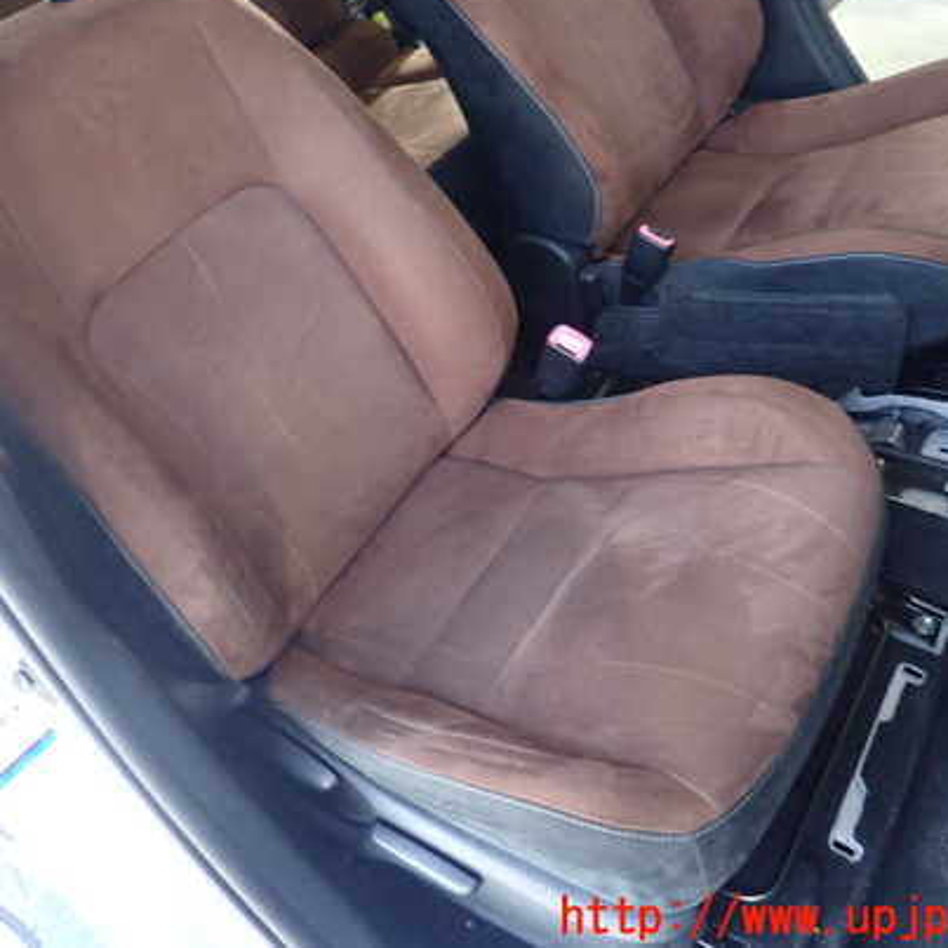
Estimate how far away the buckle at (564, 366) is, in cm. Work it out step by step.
Edges: (569, 325), (548, 400)
Physical span ≈ 9.1 cm
Span in pixels = √((569 - 548)² + (400 - 325)²) = 78 px
Focal length ≈ 1020 px
Distance from the camera = focal length × physical span / span in pixels = 1020 × 9.1 / 78 = 119.0 cm
